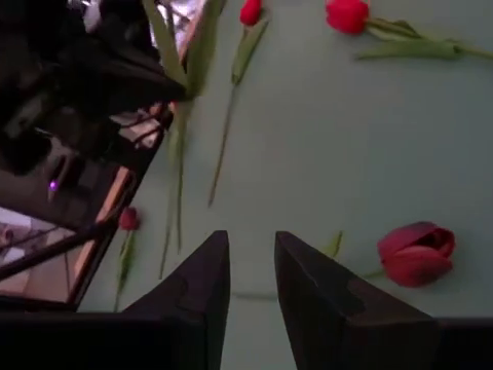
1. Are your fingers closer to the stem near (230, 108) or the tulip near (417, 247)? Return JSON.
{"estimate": "tulip"}
